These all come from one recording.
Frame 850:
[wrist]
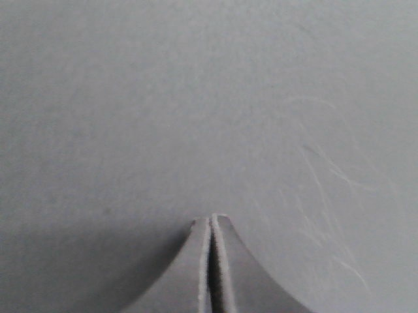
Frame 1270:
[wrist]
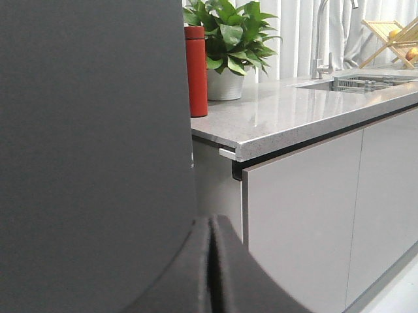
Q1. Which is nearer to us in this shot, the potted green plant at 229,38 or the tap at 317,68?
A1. the potted green plant

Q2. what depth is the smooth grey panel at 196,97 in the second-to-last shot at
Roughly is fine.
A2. 0.12m

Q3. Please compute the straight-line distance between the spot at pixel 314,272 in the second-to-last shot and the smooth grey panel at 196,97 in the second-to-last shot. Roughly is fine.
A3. 0.08m

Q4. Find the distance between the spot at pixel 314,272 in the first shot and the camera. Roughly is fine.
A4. 0.12m

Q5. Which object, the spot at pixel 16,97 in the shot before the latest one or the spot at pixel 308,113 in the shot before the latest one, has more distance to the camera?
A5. the spot at pixel 308,113 in the shot before the latest one

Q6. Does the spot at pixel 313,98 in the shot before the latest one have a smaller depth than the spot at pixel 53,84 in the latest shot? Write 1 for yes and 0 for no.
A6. 1

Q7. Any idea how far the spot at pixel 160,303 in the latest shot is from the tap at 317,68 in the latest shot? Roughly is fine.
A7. 1.71m

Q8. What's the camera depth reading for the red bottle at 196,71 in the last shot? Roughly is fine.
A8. 0.86m

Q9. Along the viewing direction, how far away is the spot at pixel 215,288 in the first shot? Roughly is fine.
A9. 0.09m

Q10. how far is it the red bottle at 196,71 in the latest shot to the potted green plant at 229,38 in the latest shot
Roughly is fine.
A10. 0.20m

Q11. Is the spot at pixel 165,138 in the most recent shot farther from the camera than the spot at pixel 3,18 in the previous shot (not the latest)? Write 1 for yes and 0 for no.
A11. 1

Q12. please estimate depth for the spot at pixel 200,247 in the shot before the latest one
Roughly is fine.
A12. 0.09m

